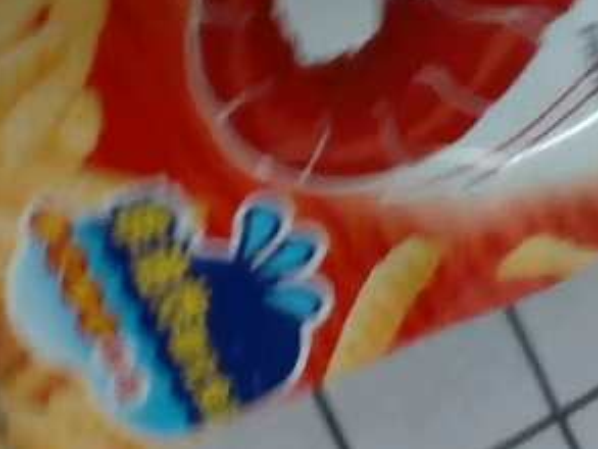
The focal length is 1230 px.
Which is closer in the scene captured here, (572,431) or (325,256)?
(325,256)

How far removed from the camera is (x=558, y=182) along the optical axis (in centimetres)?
22.5

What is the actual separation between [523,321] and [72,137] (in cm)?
12.3

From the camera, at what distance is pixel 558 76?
21.8 centimetres

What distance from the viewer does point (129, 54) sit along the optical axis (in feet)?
0.712

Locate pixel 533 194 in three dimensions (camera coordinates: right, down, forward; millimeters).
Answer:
(43, -5, 225)

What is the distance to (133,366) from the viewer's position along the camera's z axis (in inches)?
8.71

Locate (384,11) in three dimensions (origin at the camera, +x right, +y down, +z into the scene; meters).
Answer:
(0.015, -0.038, 0.218)

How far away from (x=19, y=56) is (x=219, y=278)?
0.171ft

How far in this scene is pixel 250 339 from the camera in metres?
0.222

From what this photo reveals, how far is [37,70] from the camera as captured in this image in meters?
0.216

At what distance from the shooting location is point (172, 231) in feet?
0.713

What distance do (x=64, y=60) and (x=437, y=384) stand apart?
0.118 metres

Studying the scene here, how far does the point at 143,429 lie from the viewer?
0.738ft

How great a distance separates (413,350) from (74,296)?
92 millimetres

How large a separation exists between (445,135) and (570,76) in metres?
0.025

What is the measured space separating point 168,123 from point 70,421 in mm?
56

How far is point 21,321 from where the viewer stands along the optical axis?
0.724ft

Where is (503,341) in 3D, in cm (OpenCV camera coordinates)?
(4.8, 2.7, 28.7)

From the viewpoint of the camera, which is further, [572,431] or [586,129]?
[572,431]
